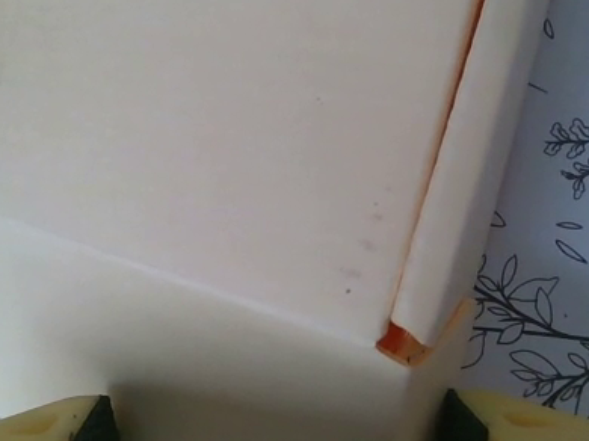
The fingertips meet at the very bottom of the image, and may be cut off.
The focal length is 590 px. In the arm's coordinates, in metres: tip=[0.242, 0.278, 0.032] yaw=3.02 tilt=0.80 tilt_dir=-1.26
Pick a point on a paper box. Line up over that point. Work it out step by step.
Paper box: pixel (177, 61)
Going straight down, the gripper lands at: (277, 420)
Gap right in the image ≈ -0.009 m
Gap up in the image ≈ 0.056 m
Image right, in the arm's axes = (cos(yaw), sin(yaw)) = (cos(3.02), sin(3.02)) = (-0.993, 0.121)
Image up, in the arm's axes = (-sin(yaw), cos(yaw)) = (-0.121, -0.993)
Move = gap right * image right + gap up * image up = -0.009 * (-0.993, 0.121) + 0.056 * (-0.121, -0.993) = (0.002, -0.057) m
Target = tip + move = (0.242, 0.278) + (0.002, -0.057) = (0.244, 0.221) m
Length of the move = sqrt(0.002^2 + (-0.057)^2) = 0.057 m
Lined up already (within 0.02 m)? 0.057 >= 0.02, so no
